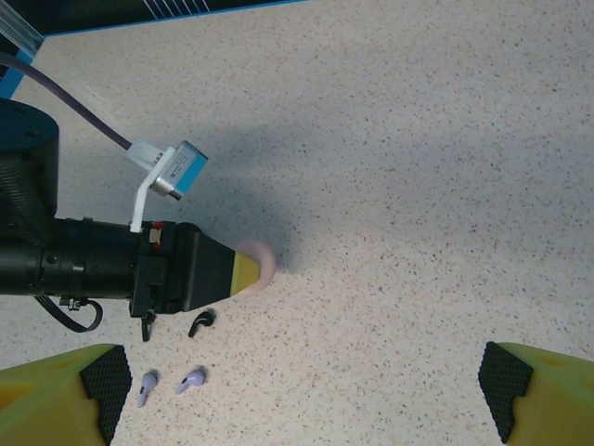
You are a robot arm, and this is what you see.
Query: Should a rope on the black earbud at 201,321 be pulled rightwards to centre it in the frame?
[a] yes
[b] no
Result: [a] yes
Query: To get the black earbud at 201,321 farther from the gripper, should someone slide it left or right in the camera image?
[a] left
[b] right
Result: [a] left
